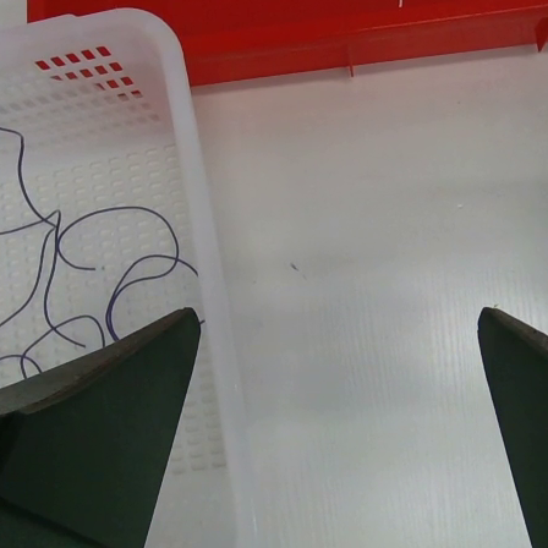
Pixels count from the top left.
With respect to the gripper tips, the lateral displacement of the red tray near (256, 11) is 2.3 inches to the left.
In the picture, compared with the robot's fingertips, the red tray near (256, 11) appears higher.
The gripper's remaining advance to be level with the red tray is 13.2 inches.
